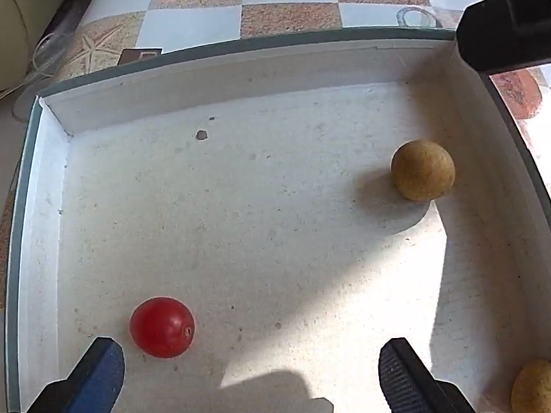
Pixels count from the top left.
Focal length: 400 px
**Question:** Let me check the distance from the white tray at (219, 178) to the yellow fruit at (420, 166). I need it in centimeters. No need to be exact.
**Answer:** Roughly 9 centimeters.

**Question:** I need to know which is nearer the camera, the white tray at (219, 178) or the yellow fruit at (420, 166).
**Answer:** The yellow fruit.

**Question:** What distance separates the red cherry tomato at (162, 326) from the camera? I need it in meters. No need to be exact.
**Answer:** Roughly 0.13 meters.

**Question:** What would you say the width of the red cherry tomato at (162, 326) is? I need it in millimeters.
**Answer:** Roughly 24 millimeters.

